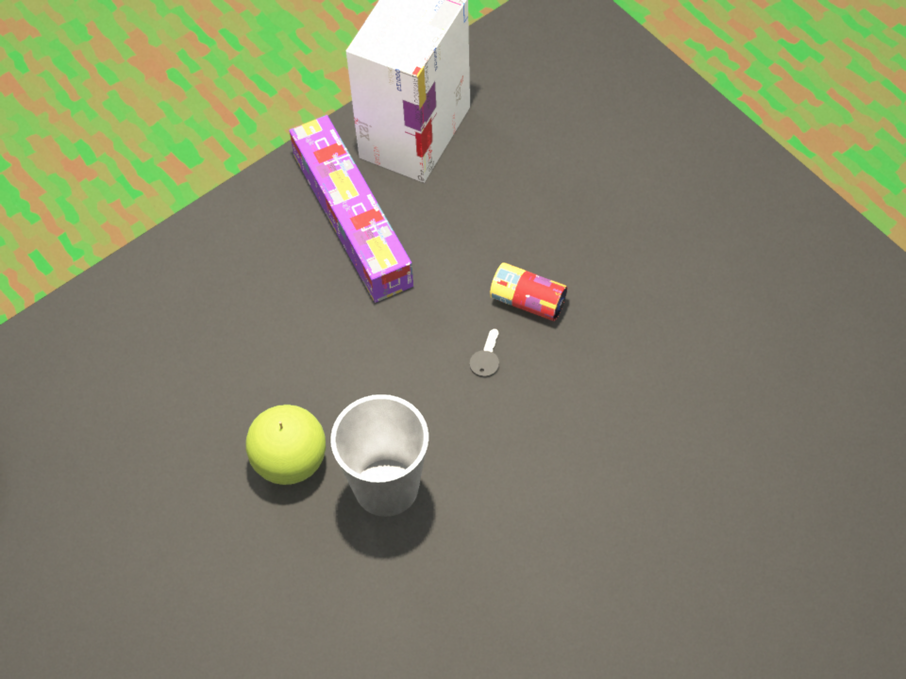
Of the point at x=357, y=21 and the key @ x=485, y=358, the one with the larger depth is the point at x=357, y=21.
Of the point at x=329, y=102 and the cup @ x=381, y=452, the one with the larger depth is the point at x=329, y=102.
Of the point at x=357, y=269 and the point at x=291, y=118, the one with the larger depth is the point at x=291, y=118.
Of the point at x=219, y=115 and the box @ x=410, y=82, the one with the larger depth is the point at x=219, y=115.
Relative to the camera, the point at x=427, y=23 sits at a depth of 1.4 m.
From the lens, the point at x=798, y=562 is about 1.3 m away.
